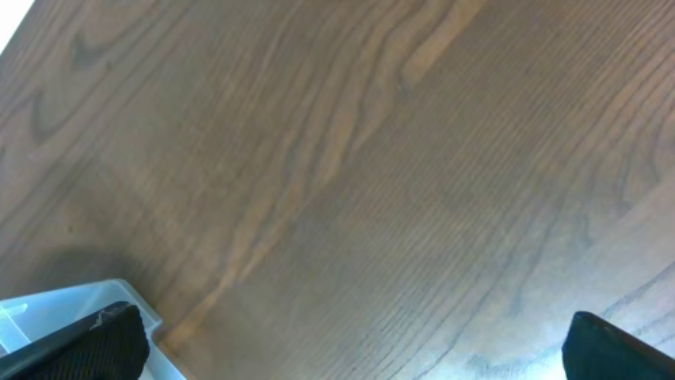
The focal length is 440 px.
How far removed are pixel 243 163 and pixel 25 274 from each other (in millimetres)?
284

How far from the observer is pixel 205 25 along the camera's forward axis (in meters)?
0.396

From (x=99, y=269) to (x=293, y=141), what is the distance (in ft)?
0.796

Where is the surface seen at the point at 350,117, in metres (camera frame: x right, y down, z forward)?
(0.011, -0.060, 0.363)

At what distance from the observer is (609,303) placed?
0.316 m

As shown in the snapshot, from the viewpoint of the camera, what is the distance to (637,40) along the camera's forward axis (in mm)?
302

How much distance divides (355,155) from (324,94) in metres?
0.058

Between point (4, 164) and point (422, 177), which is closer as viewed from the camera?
point (422, 177)

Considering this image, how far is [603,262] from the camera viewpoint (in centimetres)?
31.6

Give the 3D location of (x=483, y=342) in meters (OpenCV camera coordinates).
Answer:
(0.115, 0.120, 0.344)

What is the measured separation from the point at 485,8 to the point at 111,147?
36.2cm

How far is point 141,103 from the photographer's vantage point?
0.420 metres

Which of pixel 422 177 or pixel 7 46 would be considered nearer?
pixel 422 177

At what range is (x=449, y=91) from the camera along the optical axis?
0.340m

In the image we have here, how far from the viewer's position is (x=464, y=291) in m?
0.345

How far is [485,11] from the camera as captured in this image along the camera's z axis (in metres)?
0.329

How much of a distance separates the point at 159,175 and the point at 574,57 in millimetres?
366

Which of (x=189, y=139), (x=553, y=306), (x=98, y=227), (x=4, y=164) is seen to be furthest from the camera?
(x=4, y=164)

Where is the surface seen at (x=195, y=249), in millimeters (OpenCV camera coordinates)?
(-131, 55, 412)

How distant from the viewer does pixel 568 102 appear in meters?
0.316

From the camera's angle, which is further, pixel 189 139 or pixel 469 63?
pixel 189 139

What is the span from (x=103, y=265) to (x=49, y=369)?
0.417m

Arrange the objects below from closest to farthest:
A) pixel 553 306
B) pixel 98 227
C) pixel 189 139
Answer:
1. pixel 553 306
2. pixel 189 139
3. pixel 98 227
